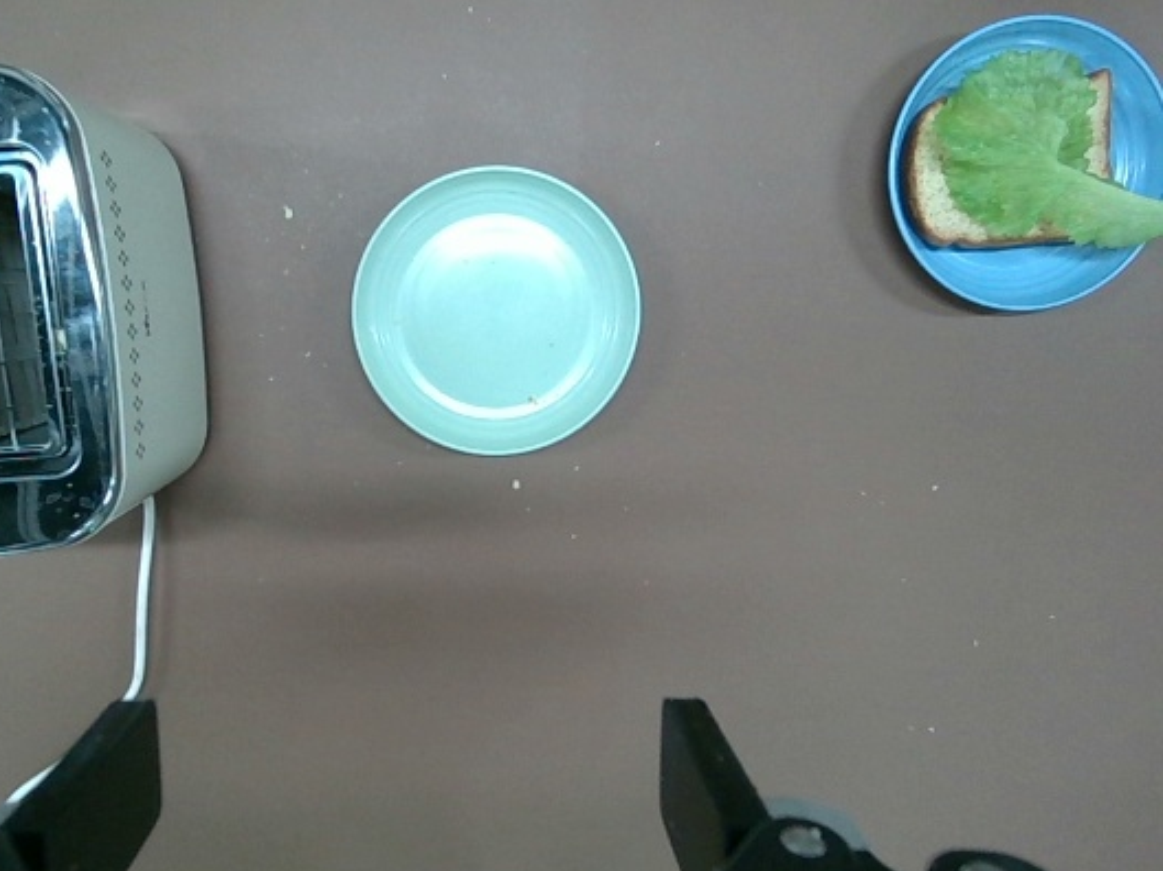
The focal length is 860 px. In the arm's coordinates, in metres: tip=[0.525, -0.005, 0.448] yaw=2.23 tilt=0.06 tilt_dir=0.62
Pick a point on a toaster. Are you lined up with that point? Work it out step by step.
Toaster: pixel (47, 207)
Going straight down, the gripper lands at: (454, 387)
Gap right in the picture ≈ -0.194 m
Gap up in the picture ≈ 0.120 m
Picture right, in the arm's axes = (cos(yaw), sin(yaw)) = (cos(2.23), sin(2.23)) = (-0.612, 0.790)
Picture up, in the arm's axes = (-sin(yaw), cos(yaw)) = (-0.790, -0.612)
Move = gap right × picture right + gap up × picture up = -0.194 × (-0.612, 0.790) + 0.120 × (-0.790, -0.612) = (0.024, -0.227) m
Goal = tip + move = (0.525, -0.005) + (0.024, -0.227) = (0.549, -0.232) m
Length of the move = √(0.024² + (-0.227)²) = 0.228 m
Lined up (within 0.02 m)? 0.228 ≥ 0.02, so no
